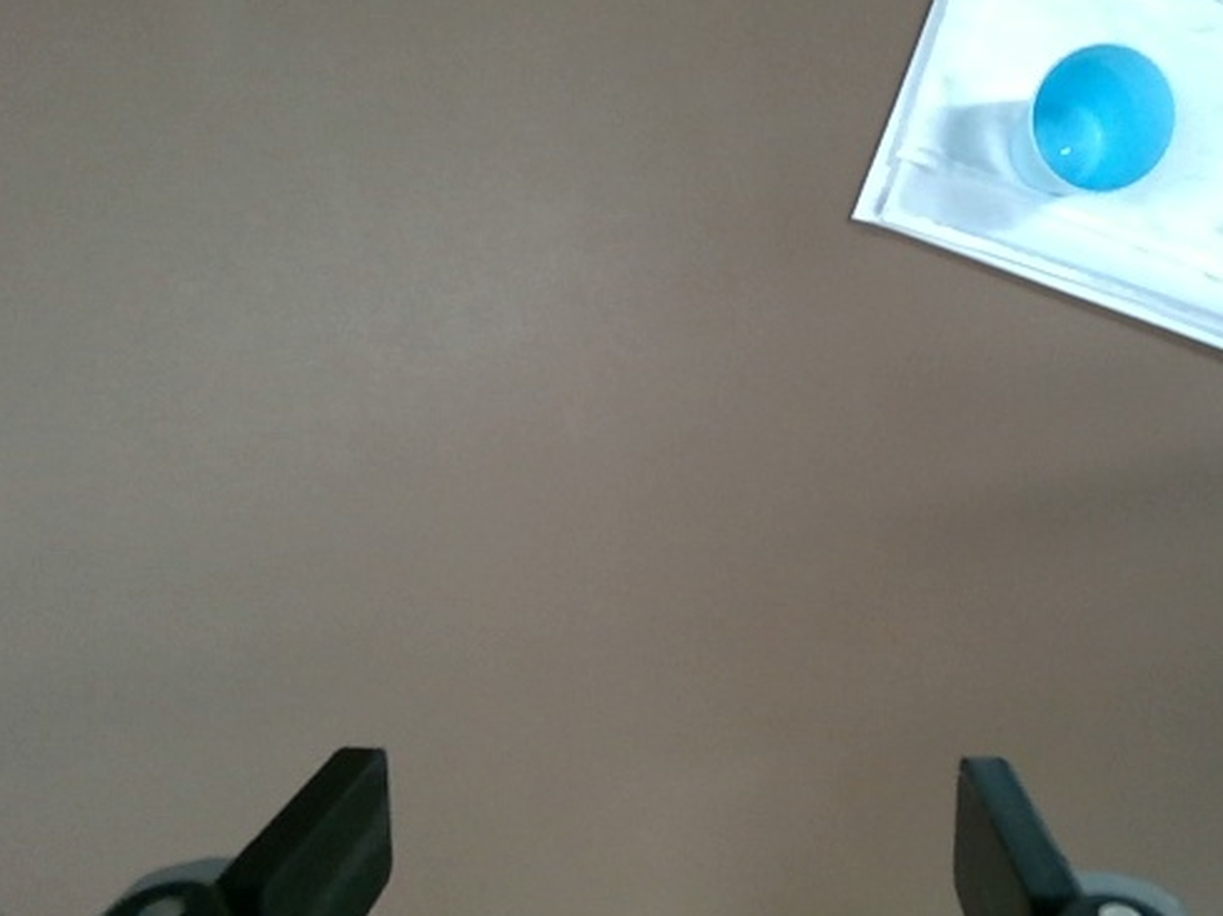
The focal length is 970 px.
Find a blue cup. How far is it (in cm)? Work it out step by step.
Location: (1096, 133)
Opposite edges: (1029, 118), (1174, 118)
Size in the image = 1174 − 1029 = 145 px
True size ≈ 7.8 cm
Distance = focal length × true size / size in the image = 970 × 7.8 / 145 = 52.2 cm
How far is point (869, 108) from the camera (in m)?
0.586
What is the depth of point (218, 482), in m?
0.634
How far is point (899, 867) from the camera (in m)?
0.644
